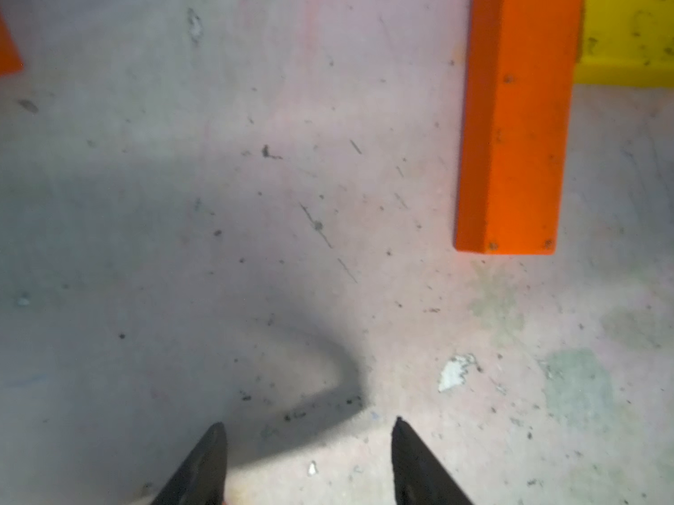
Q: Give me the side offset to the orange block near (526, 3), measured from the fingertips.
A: Right by 64 mm.
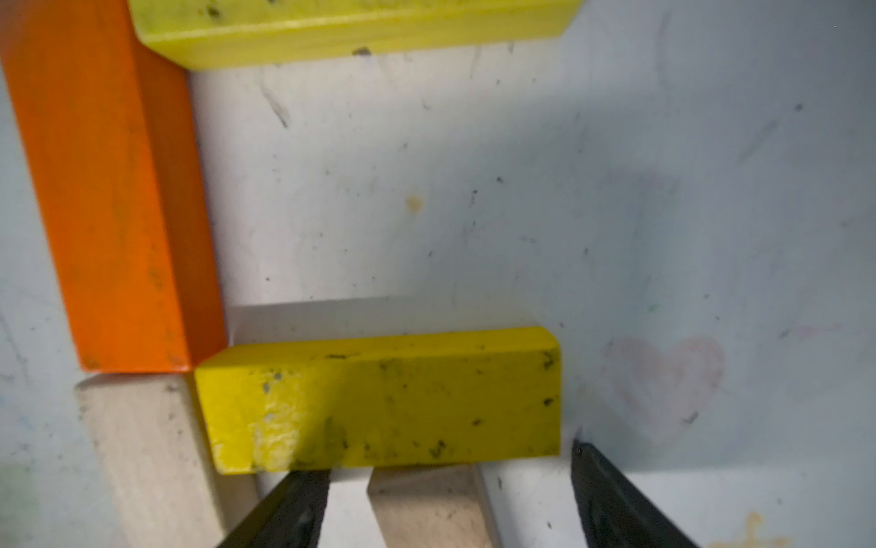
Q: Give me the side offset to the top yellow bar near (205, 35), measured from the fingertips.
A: Left by 48 mm.
